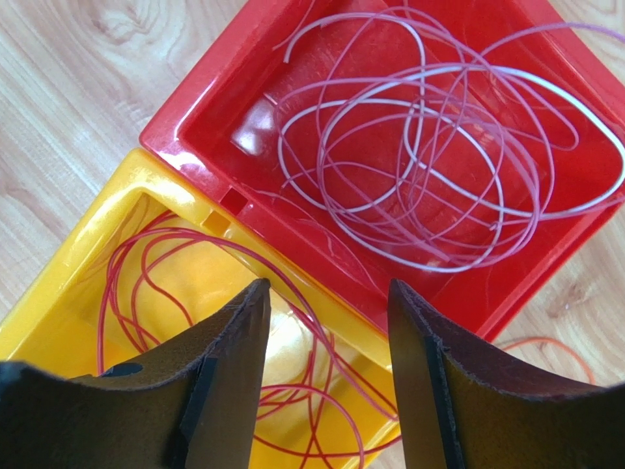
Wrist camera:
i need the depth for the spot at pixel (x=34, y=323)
14.8 centimetres
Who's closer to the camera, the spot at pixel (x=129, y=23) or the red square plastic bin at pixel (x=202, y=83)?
the red square plastic bin at pixel (x=202, y=83)
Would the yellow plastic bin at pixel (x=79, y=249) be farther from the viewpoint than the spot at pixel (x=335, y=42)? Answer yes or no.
no
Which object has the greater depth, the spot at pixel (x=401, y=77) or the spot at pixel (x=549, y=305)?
the spot at pixel (x=549, y=305)
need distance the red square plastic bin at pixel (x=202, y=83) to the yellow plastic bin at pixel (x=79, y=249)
6.8 centimetres
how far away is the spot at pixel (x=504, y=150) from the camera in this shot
21.5 centimetres
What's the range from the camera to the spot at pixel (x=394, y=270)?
22.8 centimetres
